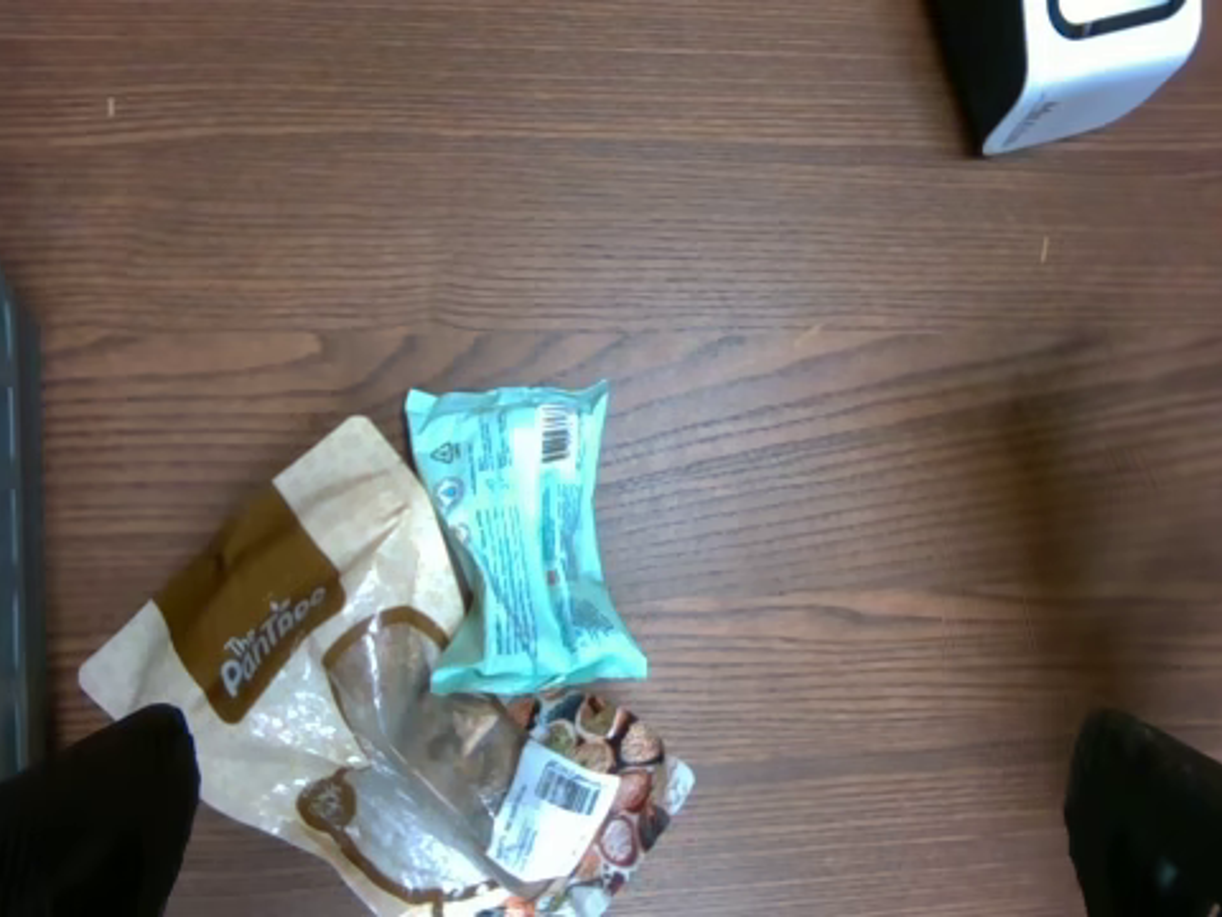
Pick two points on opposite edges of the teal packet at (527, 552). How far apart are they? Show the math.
Real span ≈ 12.2 cm
Opposite edges: (510, 388), (541, 687)
Apparent span = √((541 − 510)² + (687 − 388)²) = 301 px
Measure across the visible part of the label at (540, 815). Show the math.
Real span ≈ 3.6 cm
Opposite edges: (504, 800), (592, 838)
Apparent span = √((592 − 504)² + (838 − 800)²) = 96 px
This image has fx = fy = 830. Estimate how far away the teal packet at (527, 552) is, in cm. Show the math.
Depth = focal length × real span / apparent span = 830 × 12.2 / 301 = 33.6 cm
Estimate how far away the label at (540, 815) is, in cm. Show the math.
Depth = focal length × real span / apparent span = 830 × 3.6 / 96 = 31.1 cm
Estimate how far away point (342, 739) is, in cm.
31.1
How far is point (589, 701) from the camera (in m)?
0.33
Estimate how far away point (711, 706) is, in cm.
36.6
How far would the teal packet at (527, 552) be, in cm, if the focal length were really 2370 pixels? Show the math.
Depth = focal length × real span / apparent span = 2370 × 12.2 / 301 = 96.1 cm
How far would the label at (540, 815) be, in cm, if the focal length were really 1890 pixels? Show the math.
Depth = focal length × real span / apparent span = 1890 × 3.6 / 96 = 70.9 cm
